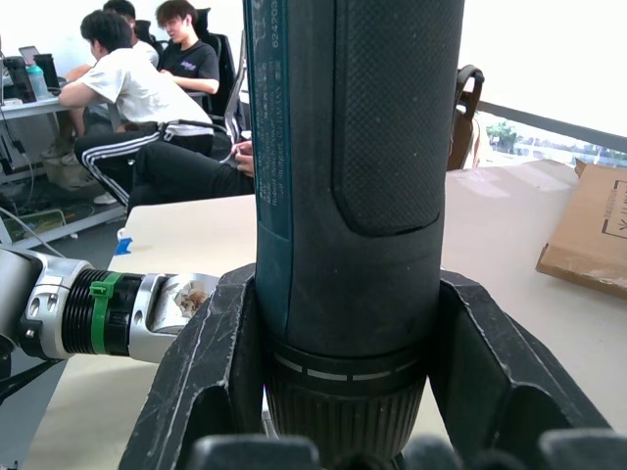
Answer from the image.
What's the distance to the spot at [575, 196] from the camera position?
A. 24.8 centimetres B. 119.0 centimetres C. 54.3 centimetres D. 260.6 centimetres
C
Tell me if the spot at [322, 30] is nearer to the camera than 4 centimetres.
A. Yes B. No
B
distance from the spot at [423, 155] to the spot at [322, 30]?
2.4 centimetres
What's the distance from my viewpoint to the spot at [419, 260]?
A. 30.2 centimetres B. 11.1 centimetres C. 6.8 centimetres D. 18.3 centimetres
C
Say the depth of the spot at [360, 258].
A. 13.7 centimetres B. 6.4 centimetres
B
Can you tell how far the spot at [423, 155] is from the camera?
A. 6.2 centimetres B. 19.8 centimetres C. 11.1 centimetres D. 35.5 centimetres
A
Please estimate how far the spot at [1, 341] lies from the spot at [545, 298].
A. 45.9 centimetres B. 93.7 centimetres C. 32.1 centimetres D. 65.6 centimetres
A
